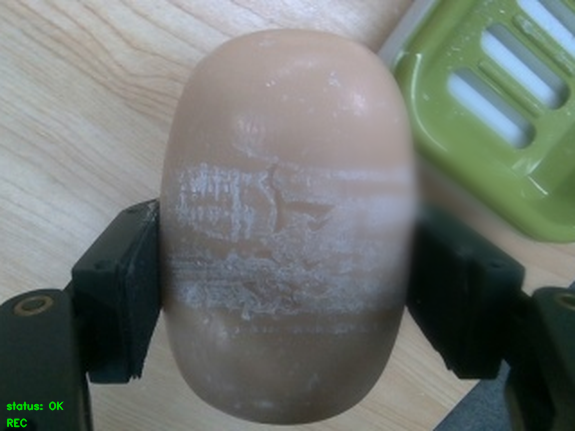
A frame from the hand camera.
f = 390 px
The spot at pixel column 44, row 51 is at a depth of 12.9 cm.
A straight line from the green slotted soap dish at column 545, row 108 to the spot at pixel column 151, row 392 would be 20.0 cm long.
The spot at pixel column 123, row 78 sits 13.5 cm from the camera.
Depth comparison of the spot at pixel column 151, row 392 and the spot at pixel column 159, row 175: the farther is the spot at pixel column 151, row 392.
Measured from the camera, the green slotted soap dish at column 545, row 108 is 15.1 cm away.
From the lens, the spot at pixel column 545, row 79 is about 14.9 cm away.
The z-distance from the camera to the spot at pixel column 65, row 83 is 13.3 cm.
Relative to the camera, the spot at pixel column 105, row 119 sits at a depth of 13.8 cm.
